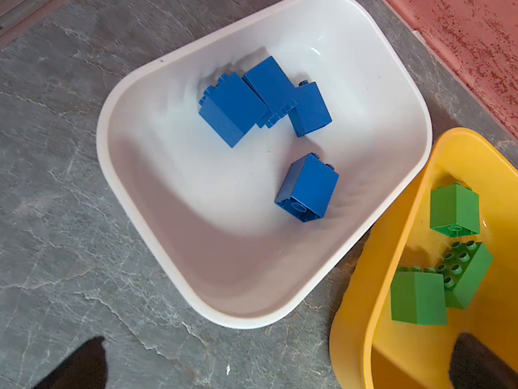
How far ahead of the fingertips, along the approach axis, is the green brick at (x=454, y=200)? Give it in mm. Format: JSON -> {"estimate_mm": 220}
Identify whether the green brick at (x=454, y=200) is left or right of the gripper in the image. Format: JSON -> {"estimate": "right"}
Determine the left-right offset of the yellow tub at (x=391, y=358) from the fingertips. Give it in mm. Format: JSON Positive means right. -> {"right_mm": 99}
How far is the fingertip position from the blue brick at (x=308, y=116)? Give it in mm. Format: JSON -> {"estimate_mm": 232}
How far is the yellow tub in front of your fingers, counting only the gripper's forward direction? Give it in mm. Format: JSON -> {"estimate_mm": 133}
